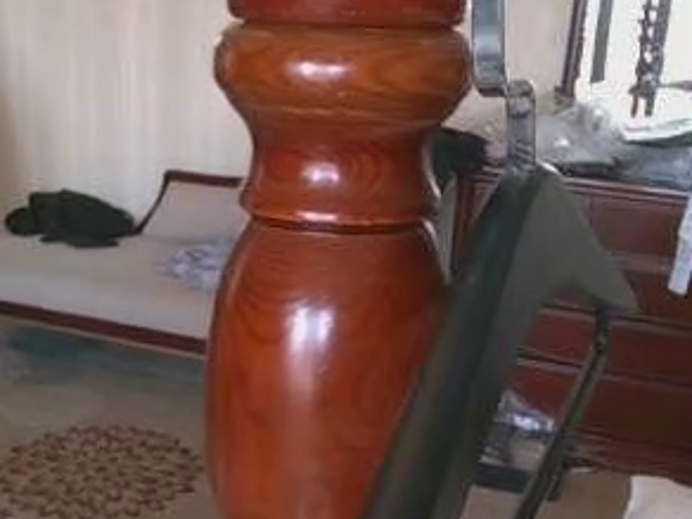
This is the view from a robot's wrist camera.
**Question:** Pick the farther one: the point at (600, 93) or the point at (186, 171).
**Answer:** The point at (186, 171) is the more distant one.

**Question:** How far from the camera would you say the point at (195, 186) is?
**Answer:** 3.62 metres or so.

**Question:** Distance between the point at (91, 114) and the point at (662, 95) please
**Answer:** ~2.14 metres

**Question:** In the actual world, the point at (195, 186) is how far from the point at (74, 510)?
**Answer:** roughly 1.52 metres

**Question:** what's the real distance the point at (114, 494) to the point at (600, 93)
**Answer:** ~1.98 metres

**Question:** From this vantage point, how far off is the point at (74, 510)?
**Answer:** It's about 2.43 metres away.

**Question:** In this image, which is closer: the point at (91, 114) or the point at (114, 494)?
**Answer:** The point at (114, 494) is nearer.

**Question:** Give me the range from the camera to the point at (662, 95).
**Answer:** 3.08 metres or so.

